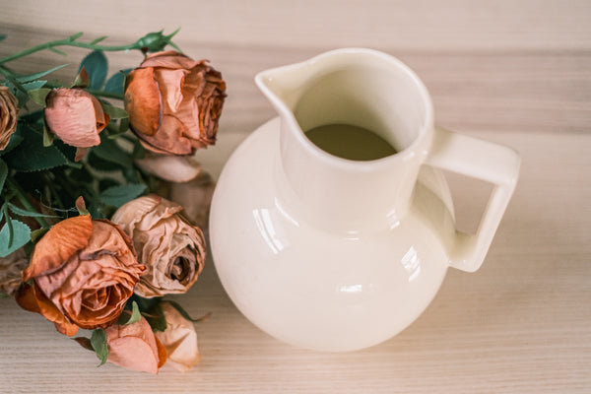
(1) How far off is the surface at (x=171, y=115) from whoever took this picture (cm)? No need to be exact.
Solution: 52
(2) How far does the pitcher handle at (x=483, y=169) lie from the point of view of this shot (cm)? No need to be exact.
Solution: 44
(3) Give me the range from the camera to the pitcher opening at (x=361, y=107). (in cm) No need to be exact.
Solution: 50
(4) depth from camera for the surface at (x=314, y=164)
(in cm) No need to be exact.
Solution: 44
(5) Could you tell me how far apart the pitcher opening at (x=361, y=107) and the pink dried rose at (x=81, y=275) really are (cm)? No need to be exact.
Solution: 18
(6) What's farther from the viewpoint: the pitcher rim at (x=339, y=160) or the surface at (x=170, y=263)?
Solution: surface at (x=170, y=263)
